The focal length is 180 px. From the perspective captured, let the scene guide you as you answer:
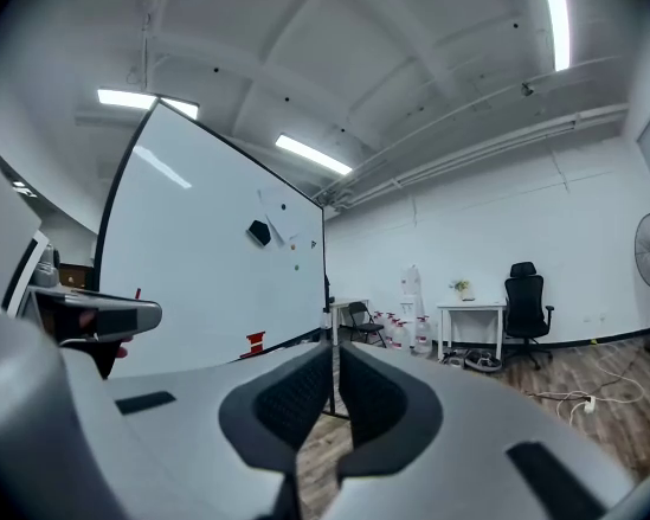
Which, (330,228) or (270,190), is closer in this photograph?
(270,190)

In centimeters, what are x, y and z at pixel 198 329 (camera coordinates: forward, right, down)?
(51.2, -42.5, 23.5)

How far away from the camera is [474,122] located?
1982 mm

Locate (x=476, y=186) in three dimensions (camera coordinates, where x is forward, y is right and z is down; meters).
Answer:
(2.177, 2.411, -1.165)

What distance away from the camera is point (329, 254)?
16.629 ft

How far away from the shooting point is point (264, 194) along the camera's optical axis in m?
0.84

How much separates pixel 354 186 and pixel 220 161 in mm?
3814

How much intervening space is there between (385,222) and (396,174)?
1.02 m

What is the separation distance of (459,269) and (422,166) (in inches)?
68.05

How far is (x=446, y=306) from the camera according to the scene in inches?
80.53

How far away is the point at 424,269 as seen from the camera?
2.87m

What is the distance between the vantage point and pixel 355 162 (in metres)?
3.53

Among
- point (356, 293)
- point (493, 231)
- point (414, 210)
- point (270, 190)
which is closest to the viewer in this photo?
point (270, 190)

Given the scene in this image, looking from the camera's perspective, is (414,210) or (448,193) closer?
(448,193)

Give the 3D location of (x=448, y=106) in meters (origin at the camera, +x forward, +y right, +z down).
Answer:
(2.002, 2.028, -2.567)

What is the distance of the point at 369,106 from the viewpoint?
88.68 inches

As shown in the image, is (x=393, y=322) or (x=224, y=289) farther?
(x=393, y=322)

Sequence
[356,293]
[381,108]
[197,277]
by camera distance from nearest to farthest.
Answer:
[197,277] < [381,108] < [356,293]

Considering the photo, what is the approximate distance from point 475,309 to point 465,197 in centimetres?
179.6

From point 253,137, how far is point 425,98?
119.22 inches

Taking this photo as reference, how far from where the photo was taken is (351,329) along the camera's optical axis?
4.24 m

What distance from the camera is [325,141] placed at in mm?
2983

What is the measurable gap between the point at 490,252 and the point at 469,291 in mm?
666
